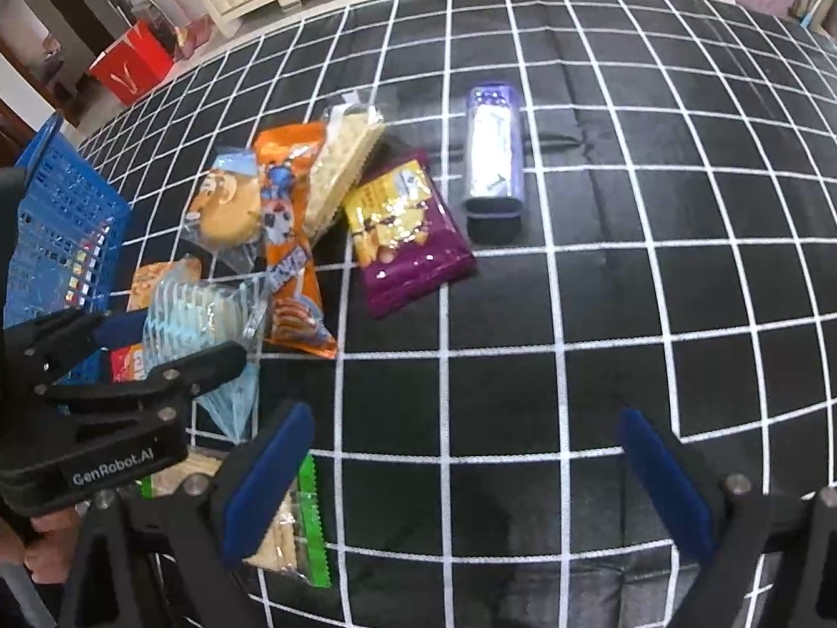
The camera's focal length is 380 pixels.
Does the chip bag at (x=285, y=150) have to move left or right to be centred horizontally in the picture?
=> Right
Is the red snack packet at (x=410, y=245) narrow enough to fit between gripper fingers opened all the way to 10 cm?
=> Yes
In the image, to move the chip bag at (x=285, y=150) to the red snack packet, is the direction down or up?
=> Down
